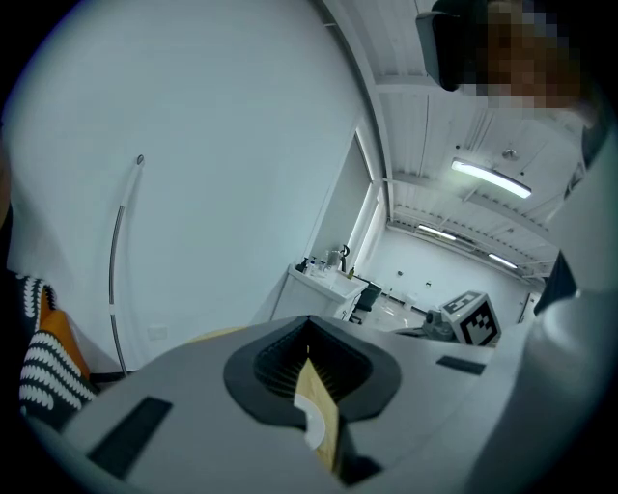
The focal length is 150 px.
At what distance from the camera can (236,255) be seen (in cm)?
73.4

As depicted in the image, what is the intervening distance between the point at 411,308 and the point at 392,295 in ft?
2.532

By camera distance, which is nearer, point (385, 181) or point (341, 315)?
point (341, 315)

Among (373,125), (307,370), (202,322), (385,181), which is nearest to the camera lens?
(307,370)

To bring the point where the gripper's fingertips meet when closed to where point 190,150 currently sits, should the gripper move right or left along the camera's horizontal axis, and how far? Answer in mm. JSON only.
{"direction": "left", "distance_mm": 450}

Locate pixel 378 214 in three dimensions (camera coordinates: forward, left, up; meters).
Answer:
(3.432, -1.739, 0.803)

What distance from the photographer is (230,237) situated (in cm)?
67.4

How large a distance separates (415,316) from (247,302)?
466.9 centimetres

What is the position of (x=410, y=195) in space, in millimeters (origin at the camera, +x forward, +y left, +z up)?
(2946, -2414, 1215)

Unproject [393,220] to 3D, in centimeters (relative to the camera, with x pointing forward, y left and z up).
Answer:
(432.5, -274.8, 84.8)

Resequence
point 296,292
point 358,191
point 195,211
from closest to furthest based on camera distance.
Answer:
point 195,211 → point 296,292 → point 358,191

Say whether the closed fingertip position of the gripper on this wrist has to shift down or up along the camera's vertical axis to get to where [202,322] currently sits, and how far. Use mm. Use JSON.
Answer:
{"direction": "down", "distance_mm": 379}

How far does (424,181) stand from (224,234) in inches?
123.74

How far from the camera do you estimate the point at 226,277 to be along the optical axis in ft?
2.370

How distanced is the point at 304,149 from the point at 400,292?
16.150 feet

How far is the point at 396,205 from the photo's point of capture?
3747 millimetres

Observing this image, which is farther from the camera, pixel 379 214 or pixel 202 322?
pixel 379 214

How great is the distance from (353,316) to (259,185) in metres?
2.285

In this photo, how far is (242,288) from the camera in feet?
2.753

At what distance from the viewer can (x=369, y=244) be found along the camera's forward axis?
357.4 cm

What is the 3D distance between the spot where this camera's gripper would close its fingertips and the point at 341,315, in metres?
1.167

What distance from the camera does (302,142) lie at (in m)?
0.806

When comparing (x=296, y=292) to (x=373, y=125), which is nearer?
(x=296, y=292)

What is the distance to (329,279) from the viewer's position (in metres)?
1.407

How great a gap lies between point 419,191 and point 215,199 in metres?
3.630

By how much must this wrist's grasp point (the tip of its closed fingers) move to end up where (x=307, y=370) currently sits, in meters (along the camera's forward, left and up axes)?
(0.241, 0.012, -0.312)

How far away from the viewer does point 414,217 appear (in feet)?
11.466
